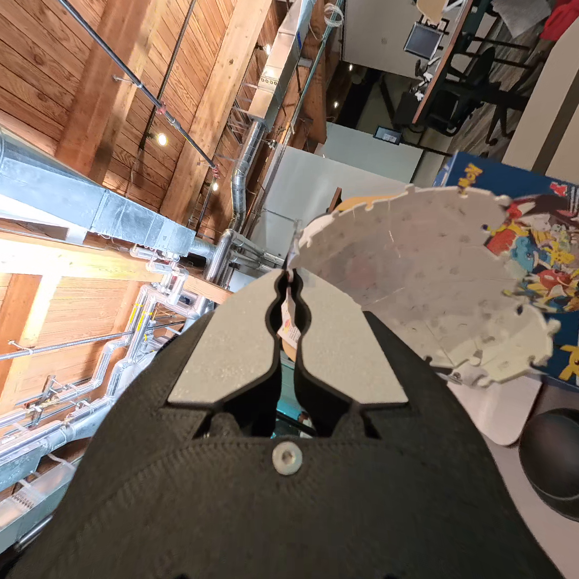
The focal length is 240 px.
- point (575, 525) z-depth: 7.9 inches
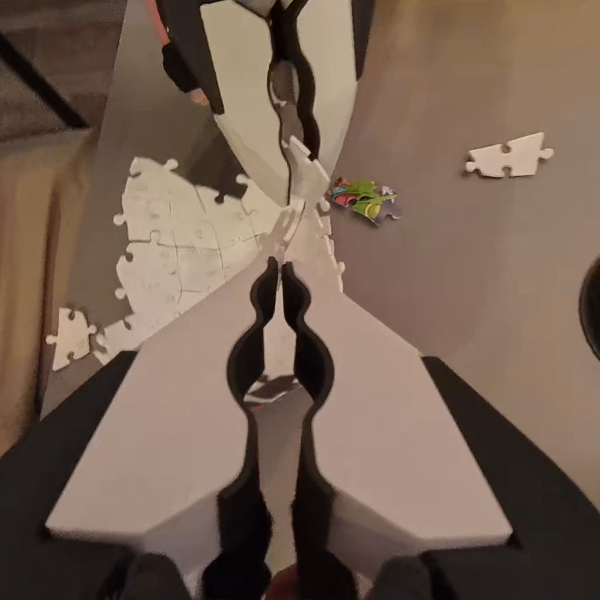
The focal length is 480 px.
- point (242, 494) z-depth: 2.7 inches
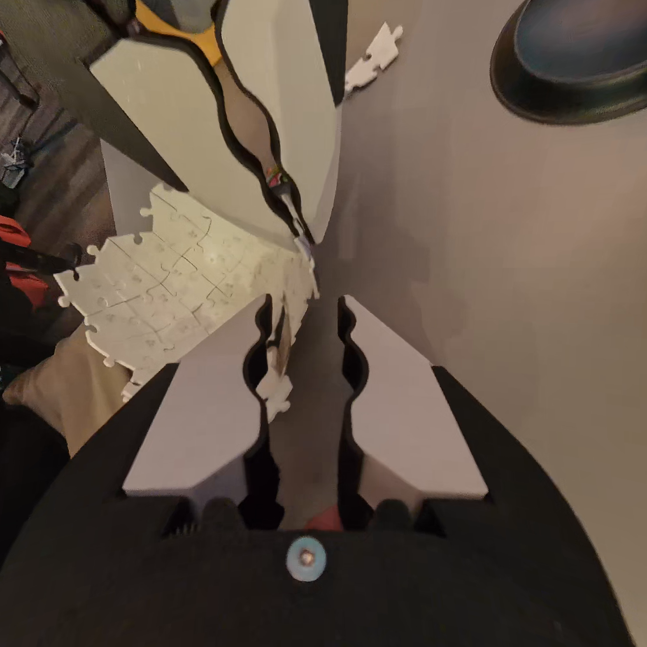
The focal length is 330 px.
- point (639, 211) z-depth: 5.6 inches
